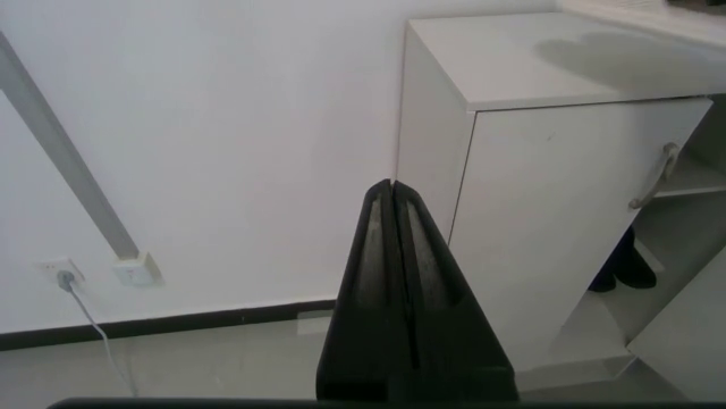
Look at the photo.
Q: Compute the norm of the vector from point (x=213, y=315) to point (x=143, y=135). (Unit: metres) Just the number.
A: 0.416
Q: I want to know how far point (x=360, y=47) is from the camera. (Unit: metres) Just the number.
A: 0.465
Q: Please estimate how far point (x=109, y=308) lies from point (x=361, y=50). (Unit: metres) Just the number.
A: 0.681
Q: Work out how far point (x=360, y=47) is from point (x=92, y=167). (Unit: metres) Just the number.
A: 0.409
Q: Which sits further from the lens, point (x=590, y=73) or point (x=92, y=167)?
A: point (x=92, y=167)
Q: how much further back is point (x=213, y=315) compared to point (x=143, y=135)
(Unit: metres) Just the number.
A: 0.265
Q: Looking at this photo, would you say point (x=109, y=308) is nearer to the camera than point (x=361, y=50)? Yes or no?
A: No
